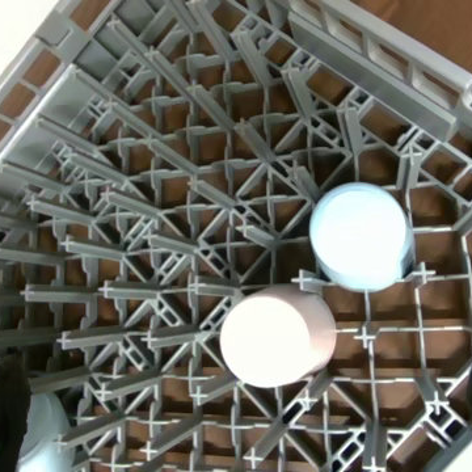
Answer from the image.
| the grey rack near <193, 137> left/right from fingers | left 0.058 meters |
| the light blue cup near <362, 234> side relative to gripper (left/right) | right |
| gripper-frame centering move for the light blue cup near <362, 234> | right 0.065 meters / down 0.035 meters |
